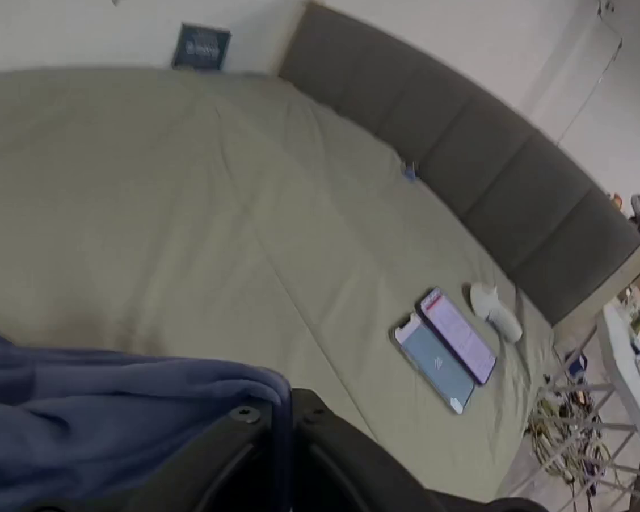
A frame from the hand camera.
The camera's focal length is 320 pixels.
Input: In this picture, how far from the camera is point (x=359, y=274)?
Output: Point (x=359, y=274) sits about 39.8 centimeters away.
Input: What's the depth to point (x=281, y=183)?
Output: About 44.3 centimeters.
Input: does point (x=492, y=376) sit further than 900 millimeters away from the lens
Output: No
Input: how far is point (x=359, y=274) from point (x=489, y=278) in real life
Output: Roughly 31.2 centimeters in a straight line.
